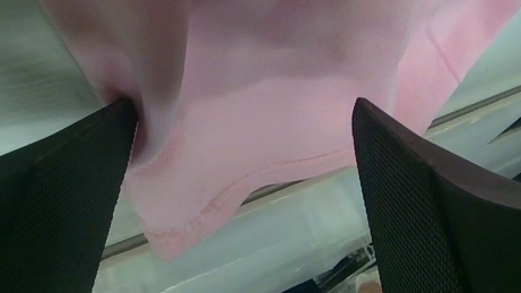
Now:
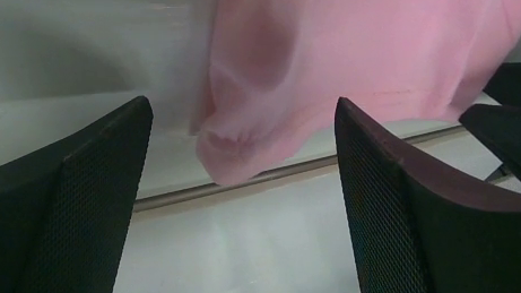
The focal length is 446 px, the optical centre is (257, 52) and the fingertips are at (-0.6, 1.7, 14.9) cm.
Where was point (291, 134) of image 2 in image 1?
[217, 210]
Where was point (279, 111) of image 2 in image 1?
[196, 203]
